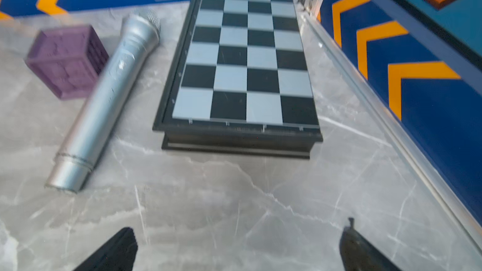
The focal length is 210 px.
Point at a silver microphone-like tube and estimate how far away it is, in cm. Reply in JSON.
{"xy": [105, 102], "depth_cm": 21.4}
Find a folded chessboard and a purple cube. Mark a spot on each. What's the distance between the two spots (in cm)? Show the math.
Folded chessboard: pixel (244, 60), depth ~ 24.2 cm
Purple cube: pixel (67, 60), depth ~ 21.9 cm
Offset in the image plane ~ 18.7 cm
Depth offset = 24.2 - 21.9 = 2.3 cm
Total distance = sqrt(offset in the image plane**2 + depth offset**2) = sqrt(18.7**2 + 2.3**2) = 18.8 cm
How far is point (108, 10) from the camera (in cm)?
34.2
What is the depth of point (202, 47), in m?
0.250
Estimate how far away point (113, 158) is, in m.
0.210
